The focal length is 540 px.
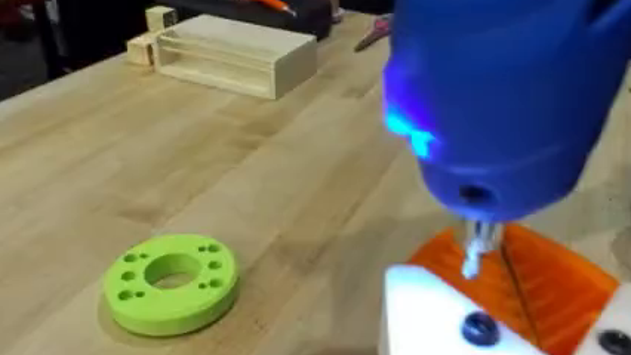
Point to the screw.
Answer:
(480, 330)

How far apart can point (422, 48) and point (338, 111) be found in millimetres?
572

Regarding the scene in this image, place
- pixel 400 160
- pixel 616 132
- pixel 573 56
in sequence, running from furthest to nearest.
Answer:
pixel 616 132
pixel 400 160
pixel 573 56

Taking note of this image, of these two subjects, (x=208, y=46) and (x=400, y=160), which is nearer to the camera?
(x=400, y=160)

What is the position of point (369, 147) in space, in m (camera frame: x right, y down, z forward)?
(0.059, -0.033, 0.582)

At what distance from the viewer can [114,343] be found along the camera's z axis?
355 millimetres

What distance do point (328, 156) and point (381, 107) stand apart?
0.141m

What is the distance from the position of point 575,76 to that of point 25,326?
0.384 metres

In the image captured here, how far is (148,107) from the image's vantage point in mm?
655

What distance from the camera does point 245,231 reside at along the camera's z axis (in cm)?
45.4

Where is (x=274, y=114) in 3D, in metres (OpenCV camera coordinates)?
(-0.047, -0.074, 0.645)

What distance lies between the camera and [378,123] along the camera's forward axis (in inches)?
24.84

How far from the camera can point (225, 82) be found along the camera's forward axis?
70.3 centimetres

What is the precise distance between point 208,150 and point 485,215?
0.485 m

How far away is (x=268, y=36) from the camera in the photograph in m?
0.727

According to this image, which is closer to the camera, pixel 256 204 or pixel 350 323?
pixel 350 323

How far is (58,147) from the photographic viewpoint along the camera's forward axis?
572 mm

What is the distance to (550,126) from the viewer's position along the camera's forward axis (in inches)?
3.52
